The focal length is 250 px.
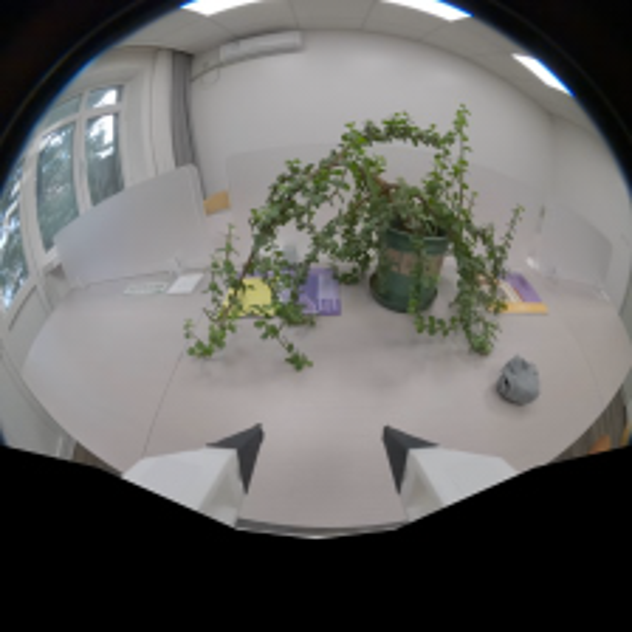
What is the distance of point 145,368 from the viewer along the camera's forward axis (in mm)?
387

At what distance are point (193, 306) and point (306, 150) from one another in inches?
18.12

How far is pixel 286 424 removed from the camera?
12.32 inches

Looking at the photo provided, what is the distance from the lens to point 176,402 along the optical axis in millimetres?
336

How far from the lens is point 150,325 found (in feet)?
1.575

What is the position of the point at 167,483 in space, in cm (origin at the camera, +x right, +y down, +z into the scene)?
(-5.2, 5.8, 5.9)

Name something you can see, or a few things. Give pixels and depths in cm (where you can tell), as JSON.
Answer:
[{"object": "plant", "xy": [387, 232]}, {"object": "sock", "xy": [517, 379], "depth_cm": 28.0}, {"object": "worktop", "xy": [128, 368], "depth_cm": 38.5}]

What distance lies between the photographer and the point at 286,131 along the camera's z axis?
5.193ft

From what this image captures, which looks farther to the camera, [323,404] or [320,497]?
[323,404]

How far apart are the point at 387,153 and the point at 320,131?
5.155 feet

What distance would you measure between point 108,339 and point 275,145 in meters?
1.941

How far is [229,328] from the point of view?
0.394m

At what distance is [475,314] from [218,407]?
48.7cm

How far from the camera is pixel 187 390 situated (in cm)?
35.4

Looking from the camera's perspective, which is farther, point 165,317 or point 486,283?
point 165,317

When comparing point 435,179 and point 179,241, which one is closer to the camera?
point 435,179

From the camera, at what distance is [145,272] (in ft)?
2.203

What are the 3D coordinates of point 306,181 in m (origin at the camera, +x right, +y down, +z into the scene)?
(-0.015, -0.208, 0.337)
